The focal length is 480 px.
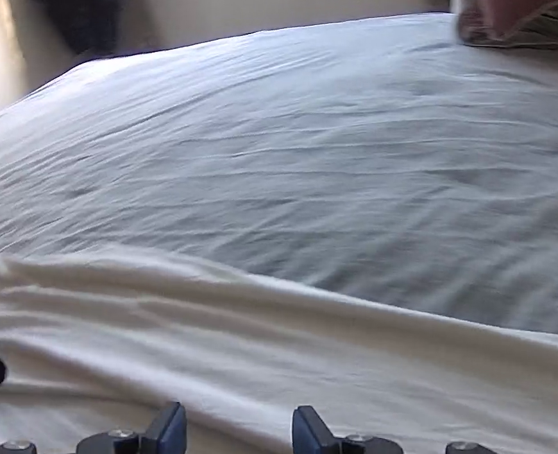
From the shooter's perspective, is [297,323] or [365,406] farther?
[297,323]

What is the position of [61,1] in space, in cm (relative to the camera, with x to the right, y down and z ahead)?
(-115.6, -130.6, 226.0)

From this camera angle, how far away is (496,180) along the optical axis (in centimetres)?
37.6

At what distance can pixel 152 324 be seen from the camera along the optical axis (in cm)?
27.8

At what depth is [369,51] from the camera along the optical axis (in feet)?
3.15

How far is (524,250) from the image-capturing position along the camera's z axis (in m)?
0.28

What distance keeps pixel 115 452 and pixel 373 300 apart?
0.657 feet

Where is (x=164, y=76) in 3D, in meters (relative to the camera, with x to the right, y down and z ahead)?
(-0.282, -0.391, 1.154)

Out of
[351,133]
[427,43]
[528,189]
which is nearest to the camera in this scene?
[528,189]

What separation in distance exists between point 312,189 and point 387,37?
0.84m

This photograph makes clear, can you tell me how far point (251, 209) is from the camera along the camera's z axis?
398 mm

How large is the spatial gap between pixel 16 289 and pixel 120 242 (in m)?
0.10

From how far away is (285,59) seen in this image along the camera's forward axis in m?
1.03

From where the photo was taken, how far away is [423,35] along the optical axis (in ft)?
3.47

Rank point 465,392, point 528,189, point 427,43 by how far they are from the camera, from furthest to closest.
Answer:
point 427,43
point 528,189
point 465,392

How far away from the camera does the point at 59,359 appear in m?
0.26

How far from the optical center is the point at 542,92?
551 mm

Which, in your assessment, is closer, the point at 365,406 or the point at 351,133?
the point at 365,406

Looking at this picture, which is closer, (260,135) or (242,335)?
(242,335)

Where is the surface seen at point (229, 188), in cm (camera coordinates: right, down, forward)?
(-4.6, -3.7, 44.8)

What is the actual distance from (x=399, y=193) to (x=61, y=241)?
1.012ft

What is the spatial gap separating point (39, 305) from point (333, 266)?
0.22 metres

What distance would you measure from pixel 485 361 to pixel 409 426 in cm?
5.3
